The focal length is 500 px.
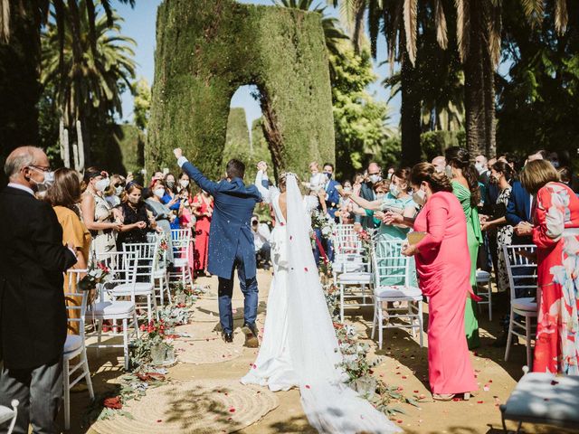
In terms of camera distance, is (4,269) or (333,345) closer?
(4,269)

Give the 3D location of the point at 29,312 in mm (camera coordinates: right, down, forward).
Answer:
(-1597, 586, 3096)

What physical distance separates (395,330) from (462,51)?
736 cm

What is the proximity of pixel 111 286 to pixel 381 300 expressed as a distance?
3447mm

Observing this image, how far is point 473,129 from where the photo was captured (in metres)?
11.8

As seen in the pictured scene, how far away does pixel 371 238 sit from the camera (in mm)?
6562

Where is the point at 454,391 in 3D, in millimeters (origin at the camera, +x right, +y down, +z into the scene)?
(1384, 1460, 4227)

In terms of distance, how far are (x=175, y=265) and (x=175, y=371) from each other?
3.82 metres

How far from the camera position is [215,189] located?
594cm

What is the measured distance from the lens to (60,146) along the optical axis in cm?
3444

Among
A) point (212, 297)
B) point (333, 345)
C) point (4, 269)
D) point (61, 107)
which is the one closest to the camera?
point (4, 269)

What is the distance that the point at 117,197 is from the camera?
27.9ft

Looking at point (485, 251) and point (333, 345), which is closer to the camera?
point (333, 345)

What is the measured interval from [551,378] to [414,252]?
169 centimetres

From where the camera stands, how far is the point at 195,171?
6.00 meters

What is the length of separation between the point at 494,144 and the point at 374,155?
896 inches

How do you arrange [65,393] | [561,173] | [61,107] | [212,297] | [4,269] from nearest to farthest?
[4,269] < [65,393] < [561,173] < [212,297] < [61,107]

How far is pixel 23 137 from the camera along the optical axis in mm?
19000

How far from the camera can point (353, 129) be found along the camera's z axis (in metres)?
30.8

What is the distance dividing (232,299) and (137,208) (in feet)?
8.88

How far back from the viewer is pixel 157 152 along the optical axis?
12461mm

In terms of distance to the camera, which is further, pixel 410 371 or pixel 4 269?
pixel 410 371

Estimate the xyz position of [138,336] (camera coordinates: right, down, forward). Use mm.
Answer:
(-1848, 1471, 6188)
